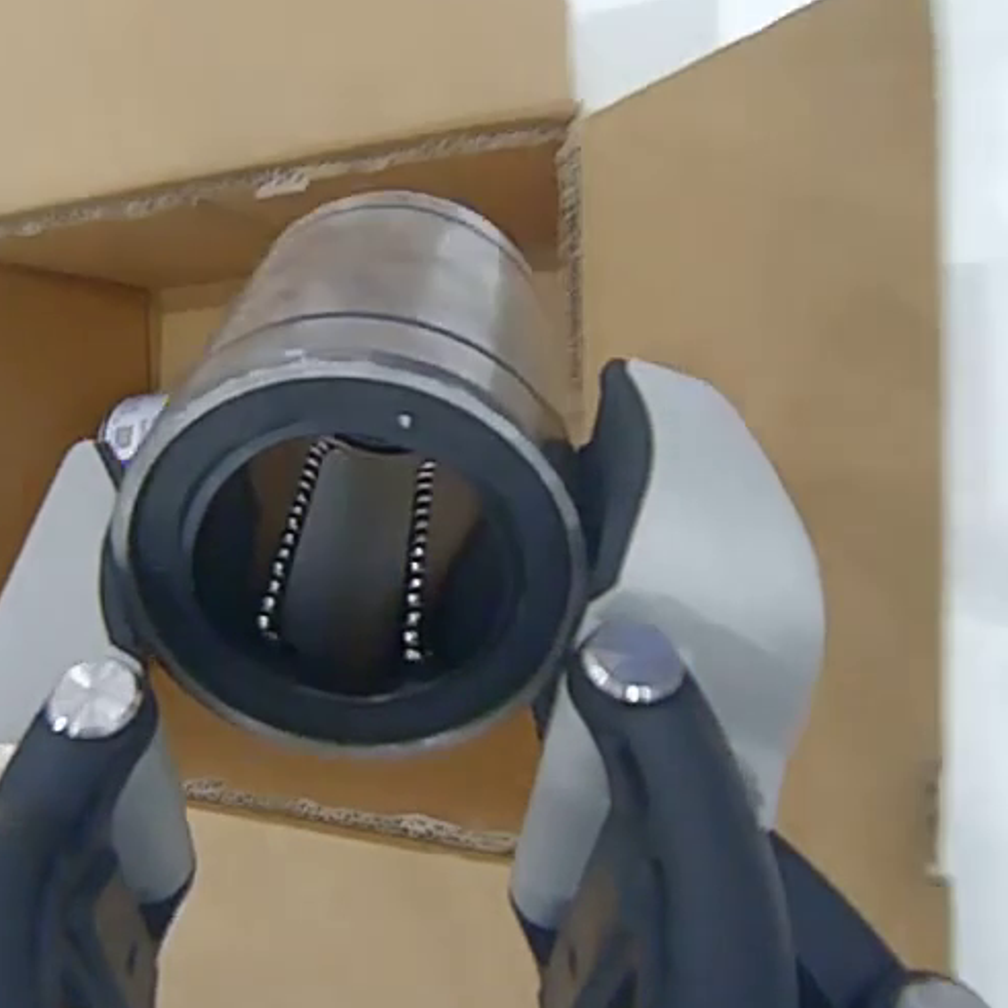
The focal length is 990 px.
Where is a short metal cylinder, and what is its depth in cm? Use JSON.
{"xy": [347, 526], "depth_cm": 12.2}
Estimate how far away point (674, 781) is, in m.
0.077
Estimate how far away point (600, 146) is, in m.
0.287
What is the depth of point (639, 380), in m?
0.110
